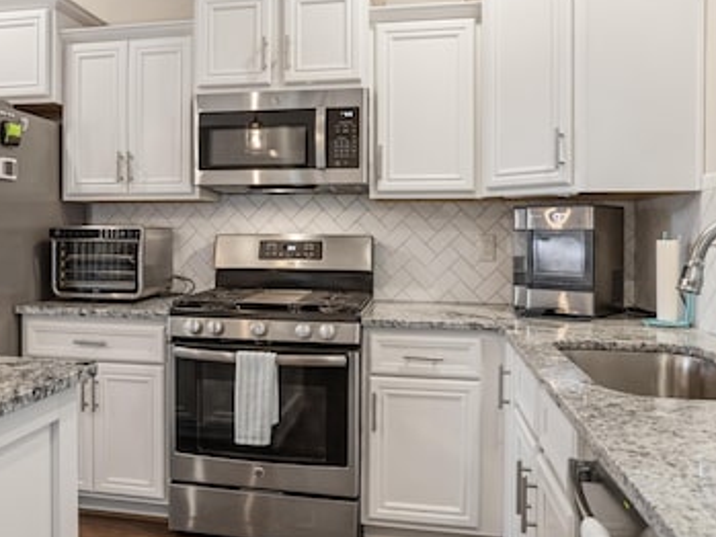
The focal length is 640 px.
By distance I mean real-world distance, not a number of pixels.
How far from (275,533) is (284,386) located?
594mm

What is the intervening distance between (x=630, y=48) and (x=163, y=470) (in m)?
2.44

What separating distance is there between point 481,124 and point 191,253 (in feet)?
5.19

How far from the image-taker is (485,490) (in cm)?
253

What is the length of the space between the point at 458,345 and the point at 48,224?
2.03 meters

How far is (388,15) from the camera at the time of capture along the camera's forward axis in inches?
110

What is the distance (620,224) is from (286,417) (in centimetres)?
154

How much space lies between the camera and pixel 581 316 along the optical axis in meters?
2.48

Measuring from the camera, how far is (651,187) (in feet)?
7.70

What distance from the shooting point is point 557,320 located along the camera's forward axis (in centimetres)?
248

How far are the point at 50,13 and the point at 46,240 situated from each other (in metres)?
1.10

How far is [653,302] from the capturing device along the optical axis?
274 centimetres

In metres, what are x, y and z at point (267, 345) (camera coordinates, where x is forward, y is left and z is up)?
(2.54, 0.37, -0.31)

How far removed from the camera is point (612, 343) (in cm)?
196

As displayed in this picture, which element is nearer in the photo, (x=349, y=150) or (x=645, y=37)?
(x=645, y=37)

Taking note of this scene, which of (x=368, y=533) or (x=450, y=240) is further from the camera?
(x=450, y=240)

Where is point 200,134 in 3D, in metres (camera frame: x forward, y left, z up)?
(2.85, 0.72, 0.61)

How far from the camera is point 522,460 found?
2027 mm

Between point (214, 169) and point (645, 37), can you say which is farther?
point (214, 169)

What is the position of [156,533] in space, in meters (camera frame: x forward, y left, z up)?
(2.66, 0.86, -1.13)

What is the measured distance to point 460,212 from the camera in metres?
3.14
